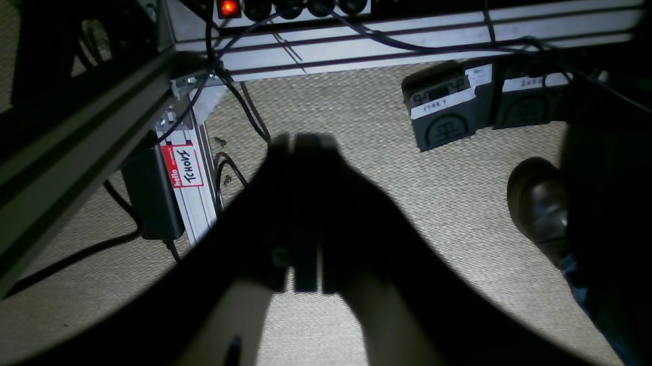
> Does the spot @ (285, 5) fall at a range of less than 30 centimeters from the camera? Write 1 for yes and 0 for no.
0
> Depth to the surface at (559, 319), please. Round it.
95 centimeters
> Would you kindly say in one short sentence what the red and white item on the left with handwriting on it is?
It is a name sticker with "hello" printed on it.
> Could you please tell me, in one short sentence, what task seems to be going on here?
No clear task can be made out, as the view just shows a carpeted floor with equipment and cables around it.
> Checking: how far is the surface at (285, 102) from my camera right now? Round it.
60 centimeters
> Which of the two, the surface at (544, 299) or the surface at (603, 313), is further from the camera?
the surface at (544, 299)
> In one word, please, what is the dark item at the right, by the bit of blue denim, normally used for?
Walking
